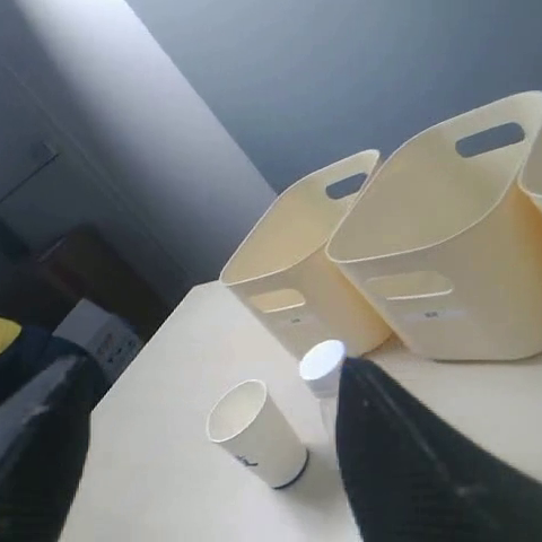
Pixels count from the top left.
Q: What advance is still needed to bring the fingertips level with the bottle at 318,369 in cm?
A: Around 22.2cm
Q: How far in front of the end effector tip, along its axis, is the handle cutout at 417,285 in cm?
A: Around 33.7cm
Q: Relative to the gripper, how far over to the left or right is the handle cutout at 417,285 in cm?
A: 17.6cm to the right
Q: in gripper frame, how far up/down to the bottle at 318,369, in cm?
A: 13.7cm down
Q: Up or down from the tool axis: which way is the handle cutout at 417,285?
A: Down
